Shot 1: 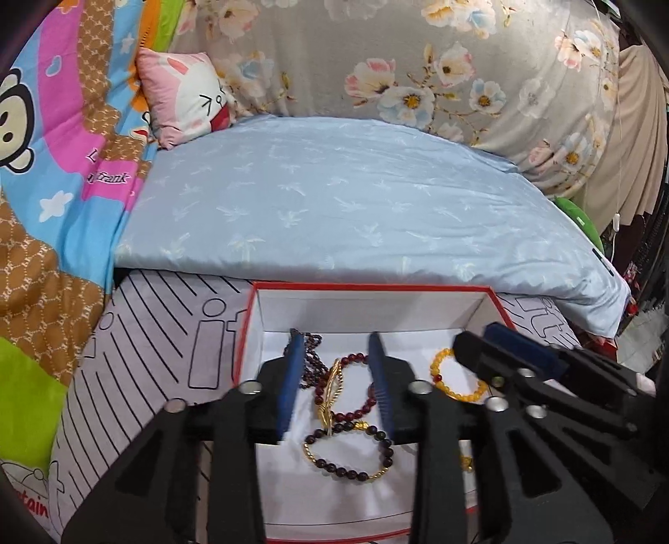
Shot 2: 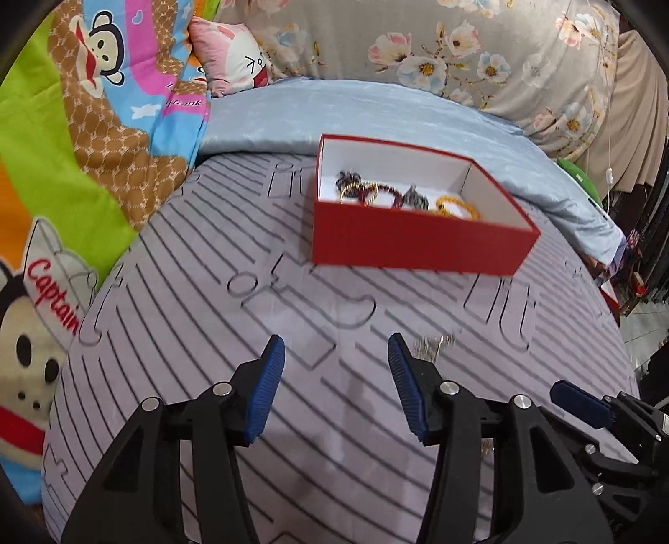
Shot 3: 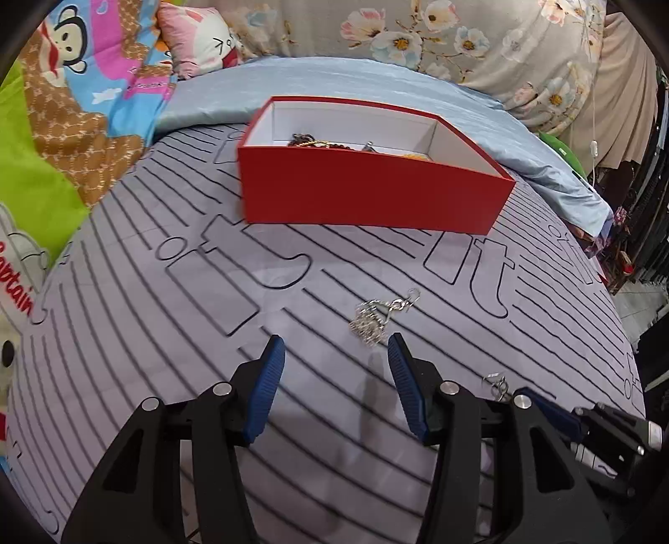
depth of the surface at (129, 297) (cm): 13.6
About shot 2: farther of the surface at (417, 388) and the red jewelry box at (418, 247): red jewelry box at (418, 247)
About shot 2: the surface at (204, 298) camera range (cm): 18.9
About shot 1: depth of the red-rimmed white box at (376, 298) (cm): 21.8
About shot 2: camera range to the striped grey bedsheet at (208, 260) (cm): 21.7
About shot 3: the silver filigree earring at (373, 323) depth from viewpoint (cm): 15.1
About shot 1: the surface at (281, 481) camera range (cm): 13.5
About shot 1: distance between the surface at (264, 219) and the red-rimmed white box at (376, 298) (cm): 18.5
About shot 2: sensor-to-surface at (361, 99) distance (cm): 67.3
